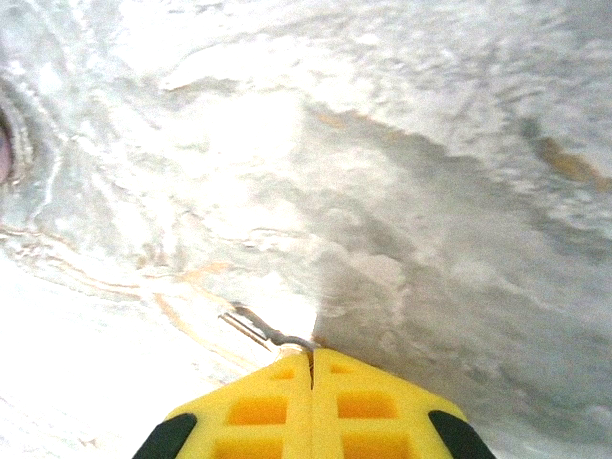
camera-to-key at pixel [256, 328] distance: 10.1 centimetres
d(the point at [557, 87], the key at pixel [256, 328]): 8.4 centimetres
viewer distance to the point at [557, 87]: 6.2 centimetres
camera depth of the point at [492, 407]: 8.1 centimetres
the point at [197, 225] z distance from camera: 10.0 centimetres
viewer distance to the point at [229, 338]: 10.6 centimetres
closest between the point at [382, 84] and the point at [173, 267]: the point at [382, 84]
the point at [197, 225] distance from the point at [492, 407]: 8.3 centimetres
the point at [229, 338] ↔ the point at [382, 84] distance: 7.7 centimetres
